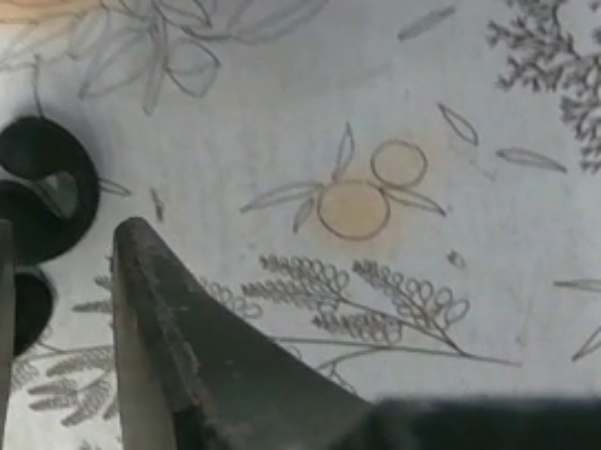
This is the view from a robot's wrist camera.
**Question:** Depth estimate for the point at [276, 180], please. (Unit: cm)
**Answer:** 16.8

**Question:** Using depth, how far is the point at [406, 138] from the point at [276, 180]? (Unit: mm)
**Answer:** 23

